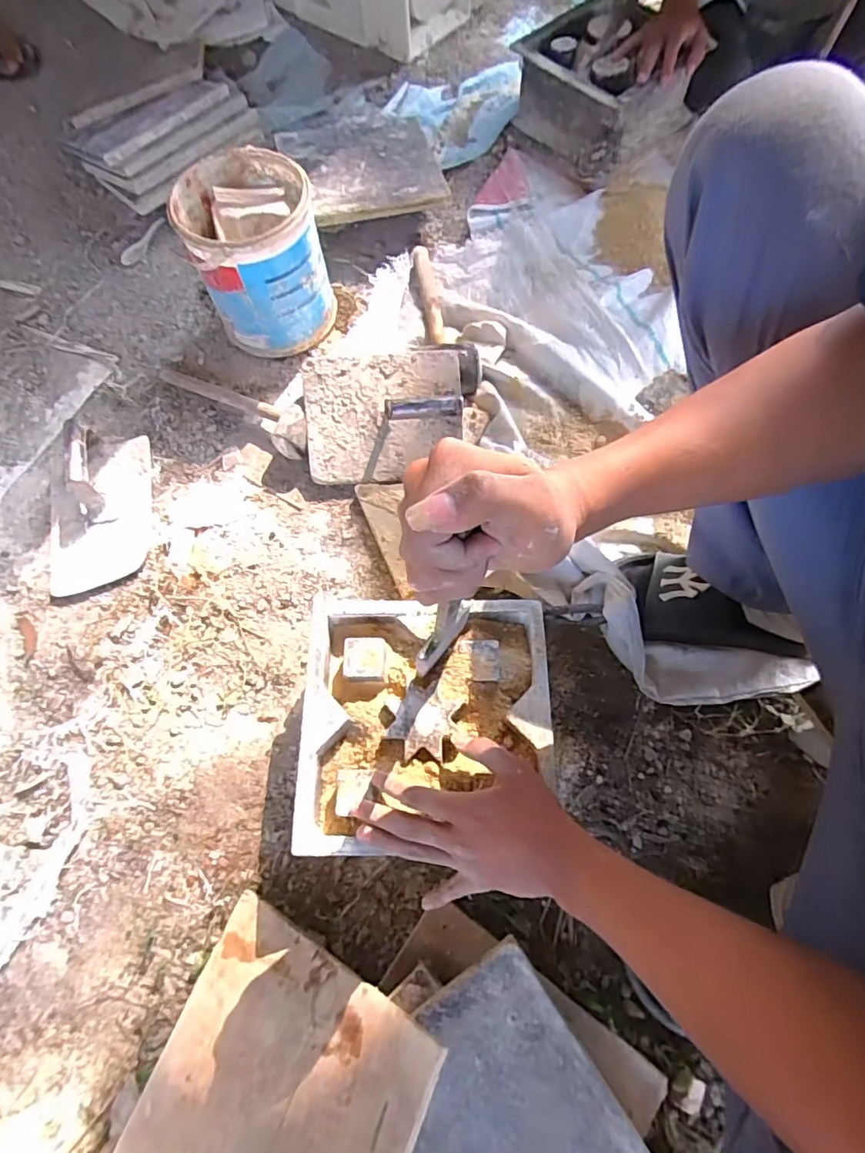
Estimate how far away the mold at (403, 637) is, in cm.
51.9
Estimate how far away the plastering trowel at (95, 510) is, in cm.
72.7
